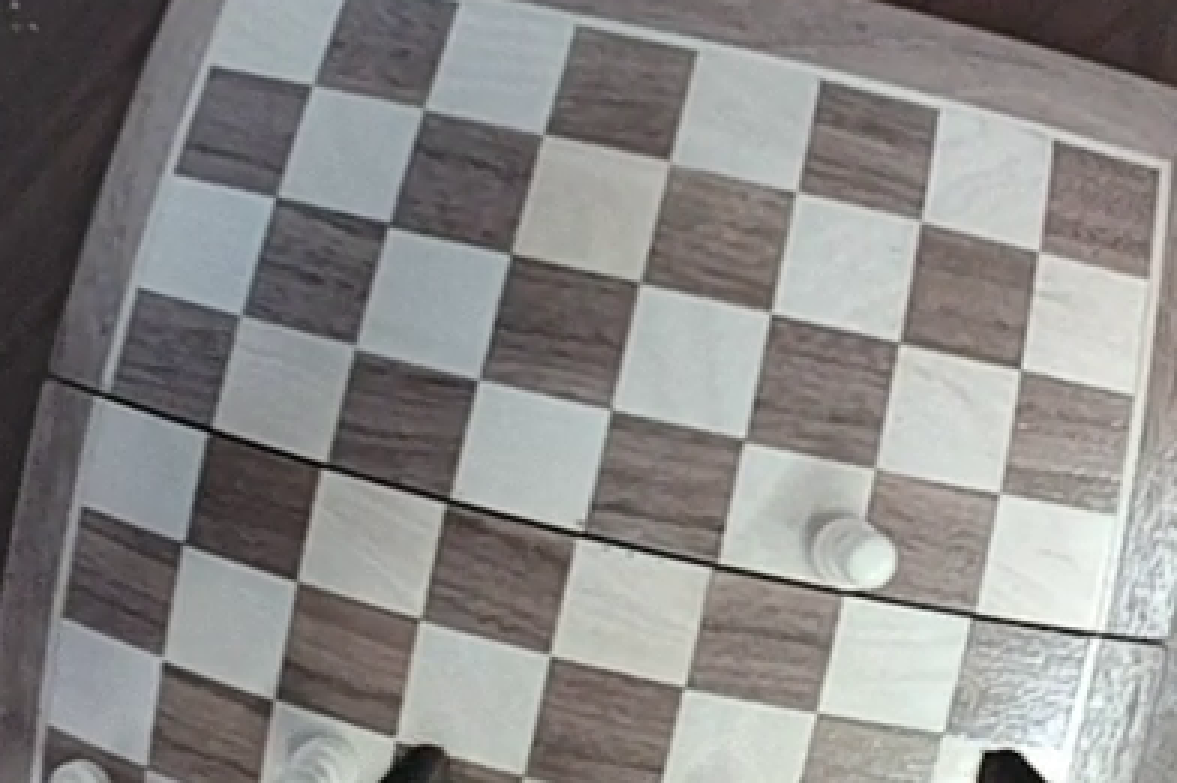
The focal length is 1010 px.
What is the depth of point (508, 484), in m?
0.22
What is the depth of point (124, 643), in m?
0.21
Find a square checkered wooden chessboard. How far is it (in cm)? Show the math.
Location: (547, 265)
Endpoints: (604, 537), (717, 46)
Size in pixels = sqrt((717 - 604)^2 + (537 - 46)^2) = 504 px
Real size: about 12.0 cm
Distance from the camera = focal length * real size / size in pixels = 1010 * 12.0 / 504 = 24.0 cm
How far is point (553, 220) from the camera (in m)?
0.23
